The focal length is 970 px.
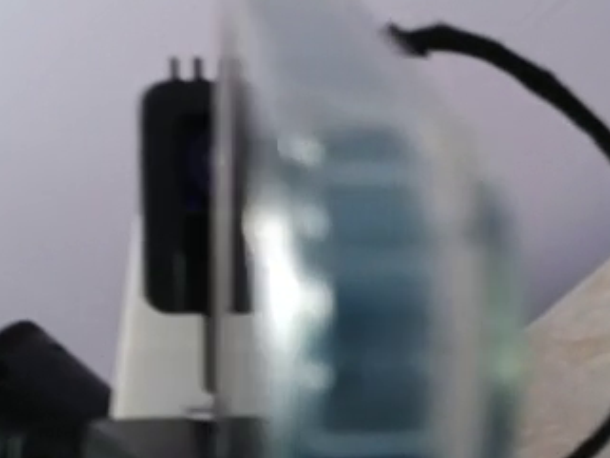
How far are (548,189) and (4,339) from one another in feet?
1.917

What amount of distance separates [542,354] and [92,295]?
1.160 feet

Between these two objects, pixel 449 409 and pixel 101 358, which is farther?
pixel 101 358

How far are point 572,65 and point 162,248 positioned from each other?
2.054 ft

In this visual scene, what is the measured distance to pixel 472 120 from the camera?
0.762m

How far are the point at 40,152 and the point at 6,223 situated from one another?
0.204 ft

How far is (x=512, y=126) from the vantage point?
76.6 cm

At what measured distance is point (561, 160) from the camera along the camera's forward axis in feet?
2.545

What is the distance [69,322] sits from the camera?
76.2 cm

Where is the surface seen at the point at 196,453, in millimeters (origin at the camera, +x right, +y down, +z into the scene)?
(-17, 36, 152)

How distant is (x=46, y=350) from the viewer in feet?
0.917

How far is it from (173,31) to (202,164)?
54.9 cm

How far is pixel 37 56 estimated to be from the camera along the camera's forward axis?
2.362 feet

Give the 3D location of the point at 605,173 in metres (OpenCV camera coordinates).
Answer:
(0.247, -0.047, 0.781)

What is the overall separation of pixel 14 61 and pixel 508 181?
1.306 feet

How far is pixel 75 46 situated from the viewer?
0.721m

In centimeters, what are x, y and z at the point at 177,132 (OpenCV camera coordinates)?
(-2.6, -2.0, 19.8)

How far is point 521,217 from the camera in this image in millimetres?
781

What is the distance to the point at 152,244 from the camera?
0.200 metres
